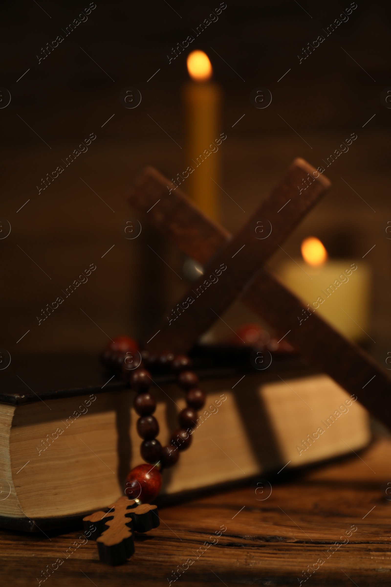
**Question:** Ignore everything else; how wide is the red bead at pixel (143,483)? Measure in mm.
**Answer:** 12 mm.

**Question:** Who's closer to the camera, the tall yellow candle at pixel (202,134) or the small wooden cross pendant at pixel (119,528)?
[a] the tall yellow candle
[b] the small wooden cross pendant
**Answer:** [b]

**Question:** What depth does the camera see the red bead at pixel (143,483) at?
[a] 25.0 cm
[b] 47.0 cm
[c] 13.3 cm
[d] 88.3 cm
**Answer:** [a]

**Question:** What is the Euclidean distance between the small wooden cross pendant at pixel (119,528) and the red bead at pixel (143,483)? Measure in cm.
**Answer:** 2.3 cm.

